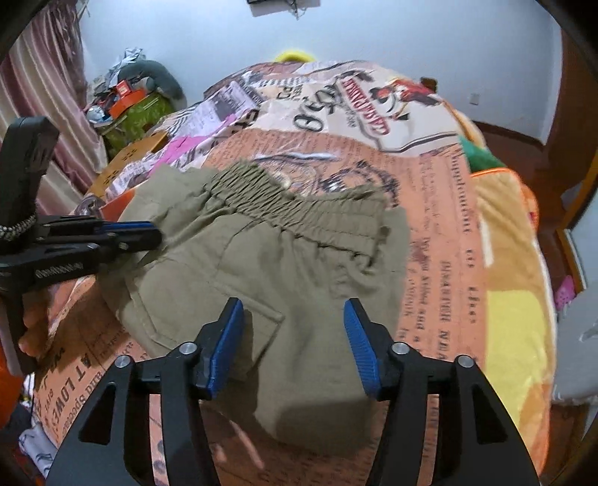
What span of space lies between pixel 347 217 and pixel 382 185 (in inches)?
4.90

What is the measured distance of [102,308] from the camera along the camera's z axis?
5.56 inches

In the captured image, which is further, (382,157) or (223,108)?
(223,108)

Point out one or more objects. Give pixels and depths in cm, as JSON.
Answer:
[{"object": "patch pocket", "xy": [209, 299], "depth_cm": 13.0}, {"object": "cardboard box", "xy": [131, 157], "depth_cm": 67.6}, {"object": "gathered elastic waistband", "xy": [299, 209], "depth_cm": 17.5}]

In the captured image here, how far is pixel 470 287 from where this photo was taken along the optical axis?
163mm

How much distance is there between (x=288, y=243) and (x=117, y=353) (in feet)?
0.490

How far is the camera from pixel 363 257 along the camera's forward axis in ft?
0.475

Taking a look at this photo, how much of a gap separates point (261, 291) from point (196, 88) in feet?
5.919

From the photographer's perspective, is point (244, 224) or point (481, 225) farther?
point (481, 225)

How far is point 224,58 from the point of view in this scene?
3.621 feet

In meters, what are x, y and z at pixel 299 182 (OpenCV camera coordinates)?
(0.008, -0.077, 0.265)

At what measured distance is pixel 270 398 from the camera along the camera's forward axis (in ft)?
0.330

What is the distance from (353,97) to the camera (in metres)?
0.429

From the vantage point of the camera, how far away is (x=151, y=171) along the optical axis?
1.467ft

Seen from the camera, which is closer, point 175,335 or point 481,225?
point 175,335

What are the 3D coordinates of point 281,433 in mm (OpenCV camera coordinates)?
(-6, 99, 94)

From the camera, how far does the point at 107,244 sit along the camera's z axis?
0.114 meters

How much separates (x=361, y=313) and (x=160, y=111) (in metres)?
1.857
